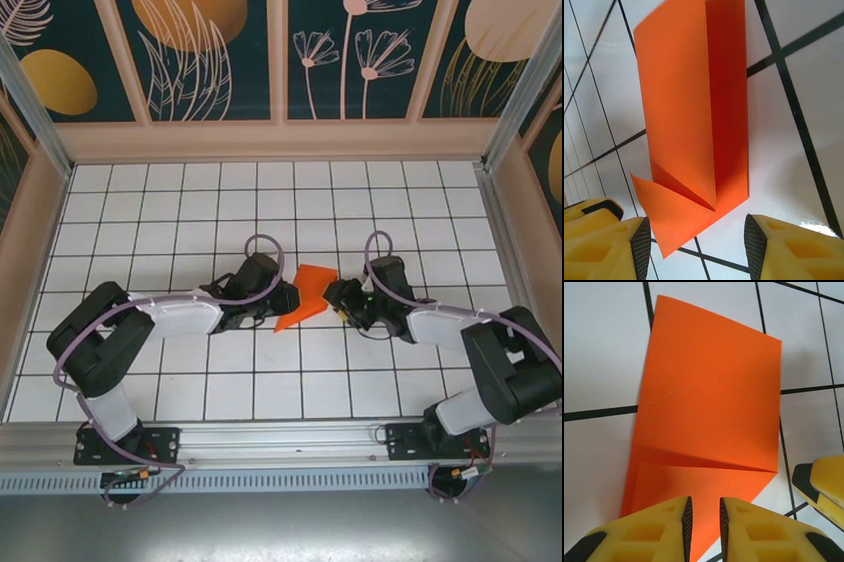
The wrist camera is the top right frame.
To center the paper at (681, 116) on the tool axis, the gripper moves 0.3 inches left and 1.2 inches up.
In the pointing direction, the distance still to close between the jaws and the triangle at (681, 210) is 1.5 inches.
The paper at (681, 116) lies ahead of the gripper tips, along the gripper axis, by 2.0 inches.
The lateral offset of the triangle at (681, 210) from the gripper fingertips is 0.3 inches left.
